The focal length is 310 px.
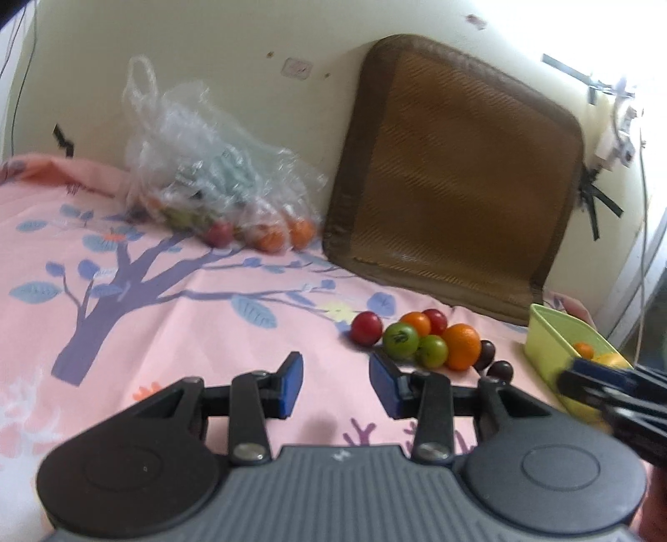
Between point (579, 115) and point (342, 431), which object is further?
point (579, 115)

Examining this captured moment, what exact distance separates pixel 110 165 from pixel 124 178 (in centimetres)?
13.9

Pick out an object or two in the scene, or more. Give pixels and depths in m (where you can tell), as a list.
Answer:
- brown seat cushion [455, 175]: 0.383 m
- clear plastic bag [200, 179]

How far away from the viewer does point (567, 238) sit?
1.504 feet

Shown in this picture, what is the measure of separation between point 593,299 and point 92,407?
2.694ft

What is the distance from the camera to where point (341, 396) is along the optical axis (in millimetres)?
185

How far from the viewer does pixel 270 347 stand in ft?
0.664

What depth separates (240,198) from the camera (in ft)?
0.981

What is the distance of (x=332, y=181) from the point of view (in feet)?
1.296

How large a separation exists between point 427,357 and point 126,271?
253 mm

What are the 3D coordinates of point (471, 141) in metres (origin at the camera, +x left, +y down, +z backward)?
(-0.176, -0.196, -0.360)

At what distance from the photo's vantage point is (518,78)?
1.068ft

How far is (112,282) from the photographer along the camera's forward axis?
19.2 cm

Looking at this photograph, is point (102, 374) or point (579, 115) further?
point (579, 115)

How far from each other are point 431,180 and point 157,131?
0.348 metres

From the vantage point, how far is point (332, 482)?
0.051 m

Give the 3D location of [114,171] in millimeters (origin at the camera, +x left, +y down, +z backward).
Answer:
(309, -157, -320)

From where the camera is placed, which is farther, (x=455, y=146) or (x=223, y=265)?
(x=455, y=146)
